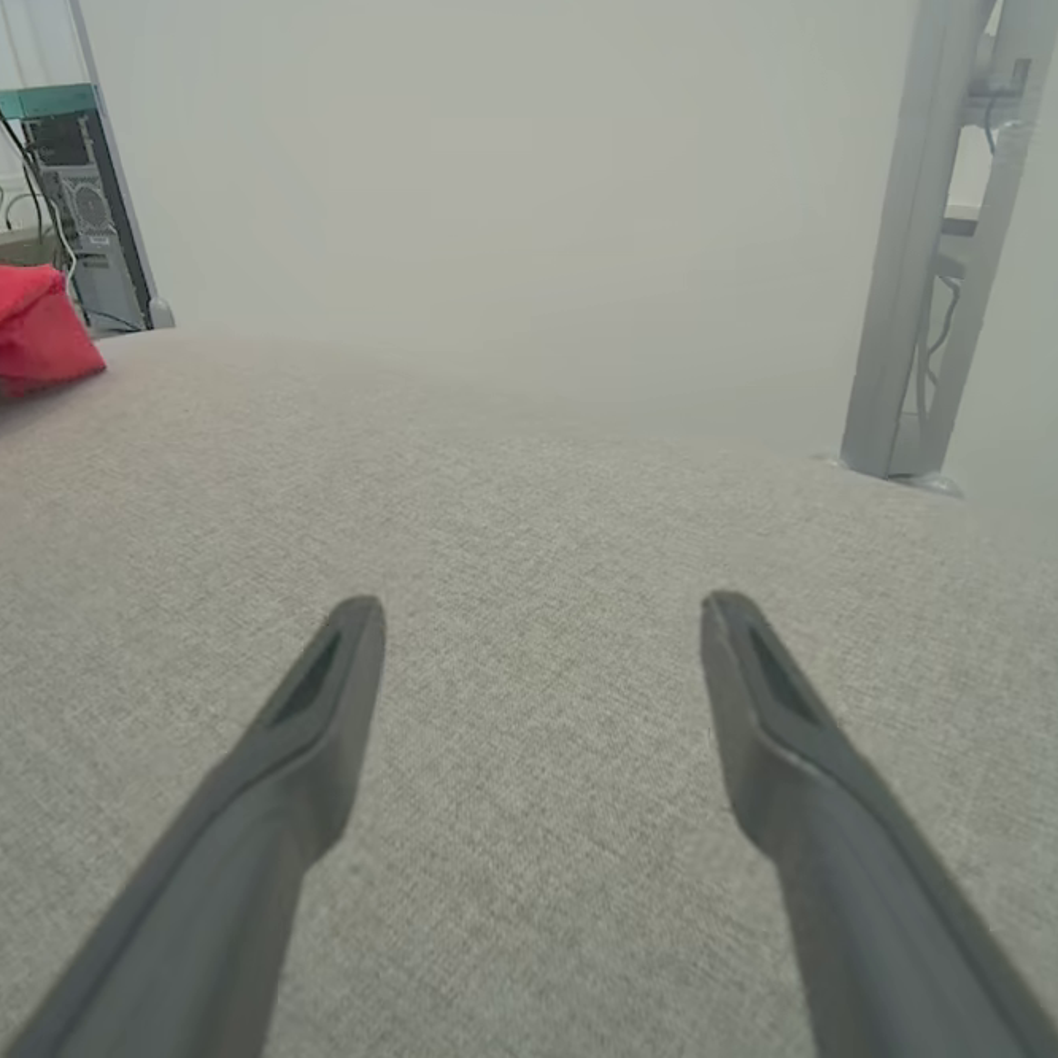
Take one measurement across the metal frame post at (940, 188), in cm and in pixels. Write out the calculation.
Real size ≈ 7.5 cm
Edges: (889, 179), (1015, 203)
Size in pixels = √((1015 − 889)² + (203 − 179)²) = 128 px
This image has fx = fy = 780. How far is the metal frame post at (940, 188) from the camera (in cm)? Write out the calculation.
Distance from the camera = focal length × real size / size in pixels = 780 × 7.5 / 128 = 45.7 cm
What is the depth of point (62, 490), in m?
0.30
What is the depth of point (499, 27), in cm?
60.7
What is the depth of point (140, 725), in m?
0.18
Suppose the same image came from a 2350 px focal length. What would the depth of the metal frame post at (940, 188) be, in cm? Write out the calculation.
Distance from the camera = focal length × real size / size in pixels = 2350 × 7.5 / 128 = 137.7 cm
